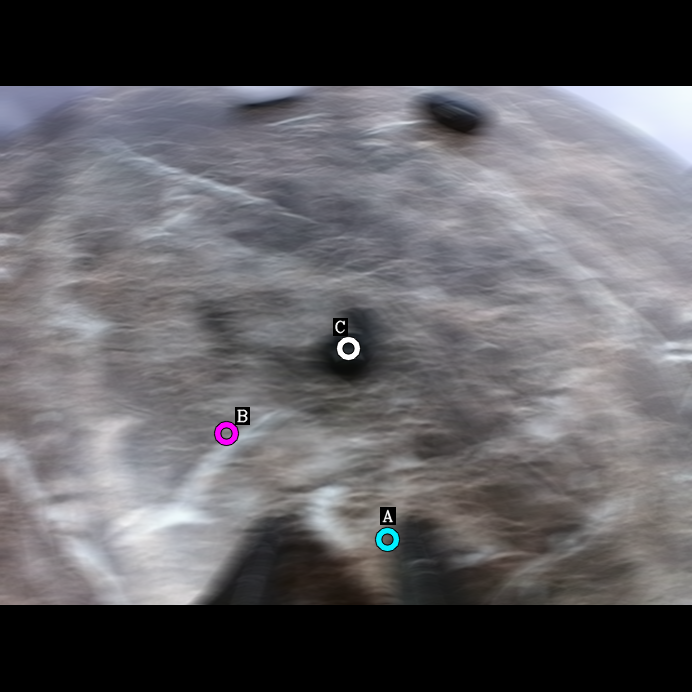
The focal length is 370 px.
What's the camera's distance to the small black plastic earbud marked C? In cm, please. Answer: 12.0 centimeters.
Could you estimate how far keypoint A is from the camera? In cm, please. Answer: 9.7 centimeters.
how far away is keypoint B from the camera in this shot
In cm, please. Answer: 11.5 centimeters.
